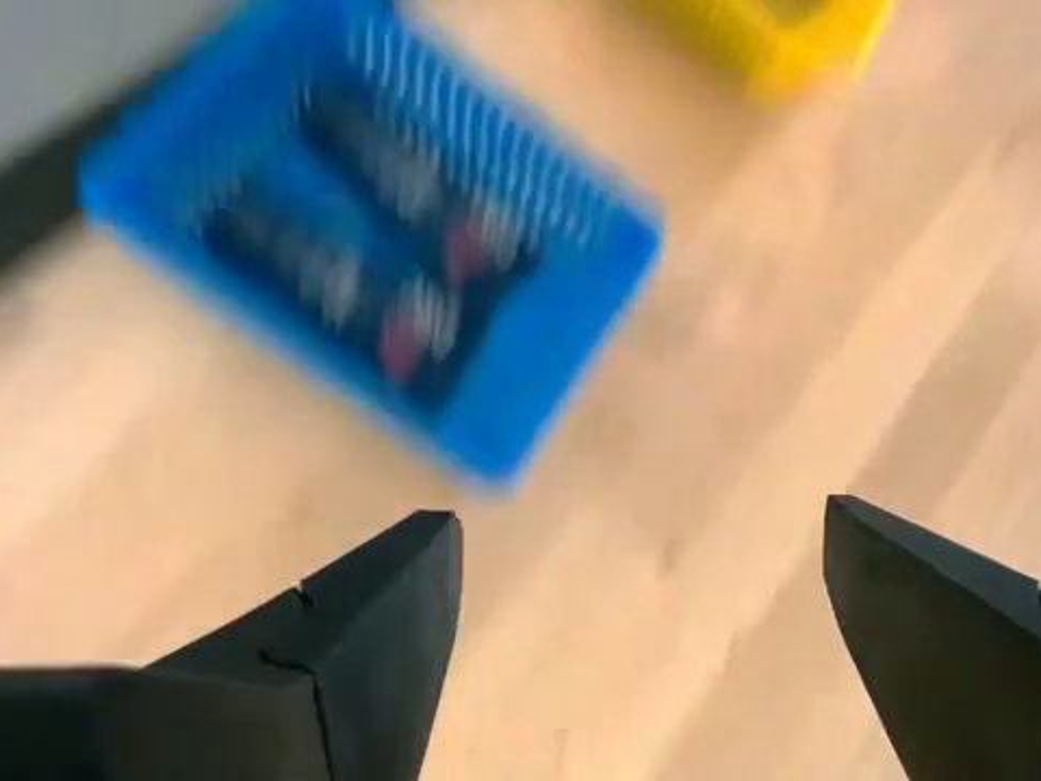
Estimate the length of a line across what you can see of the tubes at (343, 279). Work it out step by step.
Actual size ~ 10.3 cm
Edge pixels: (235, 199), (461, 368)
Size in pixels = sqrt((461 - 235)**2 + (368 - 199)**2) = 282 px
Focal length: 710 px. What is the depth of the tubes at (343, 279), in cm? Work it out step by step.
Distance from the camera = focal length * actual size / size in pixels = 710 * 10.3 / 282 = 25.9 cm
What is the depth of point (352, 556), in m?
0.084
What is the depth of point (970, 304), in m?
0.378
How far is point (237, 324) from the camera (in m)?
0.257
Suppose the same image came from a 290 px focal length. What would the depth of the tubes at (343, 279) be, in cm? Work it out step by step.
Distance from the camera = focal length * actual size / size in pixels = 290 * 10.3 / 282 = 10.6 cm
